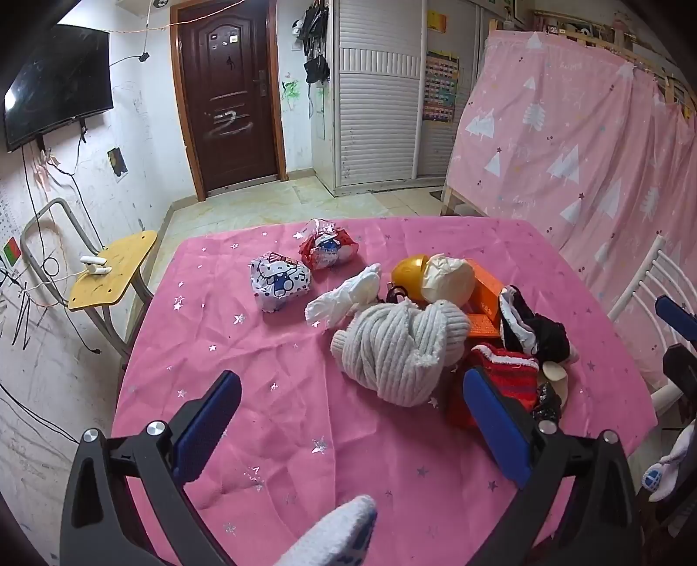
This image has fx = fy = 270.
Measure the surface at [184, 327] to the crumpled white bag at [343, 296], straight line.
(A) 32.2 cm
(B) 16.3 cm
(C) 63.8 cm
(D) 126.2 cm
B
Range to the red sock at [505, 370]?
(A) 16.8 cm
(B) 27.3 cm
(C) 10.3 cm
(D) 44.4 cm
A
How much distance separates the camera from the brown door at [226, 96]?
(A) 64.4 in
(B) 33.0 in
A
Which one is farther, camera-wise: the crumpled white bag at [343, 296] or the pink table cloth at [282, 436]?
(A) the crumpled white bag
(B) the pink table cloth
A
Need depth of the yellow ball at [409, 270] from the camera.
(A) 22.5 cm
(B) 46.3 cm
A
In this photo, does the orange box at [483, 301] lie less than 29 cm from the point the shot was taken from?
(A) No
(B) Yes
B
